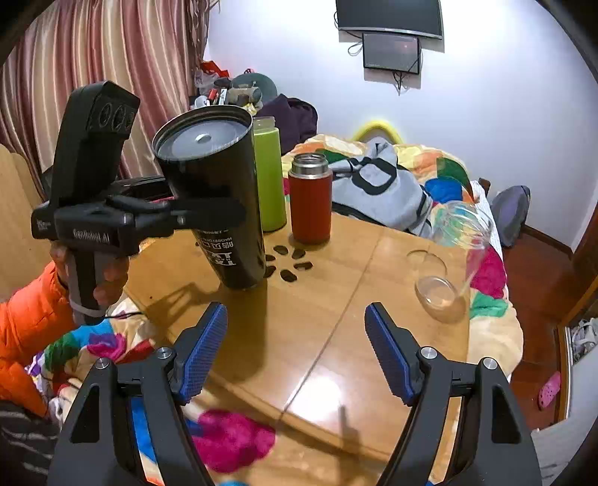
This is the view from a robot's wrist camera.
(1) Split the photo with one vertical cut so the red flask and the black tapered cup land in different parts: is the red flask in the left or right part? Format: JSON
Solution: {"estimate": "right"}
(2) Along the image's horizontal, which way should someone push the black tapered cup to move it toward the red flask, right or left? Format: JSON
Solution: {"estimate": "right"}
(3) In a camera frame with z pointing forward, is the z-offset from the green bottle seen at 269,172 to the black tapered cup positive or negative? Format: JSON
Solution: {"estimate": "negative"}
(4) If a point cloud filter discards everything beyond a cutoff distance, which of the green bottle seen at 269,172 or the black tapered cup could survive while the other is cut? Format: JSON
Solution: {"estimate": "the black tapered cup"}
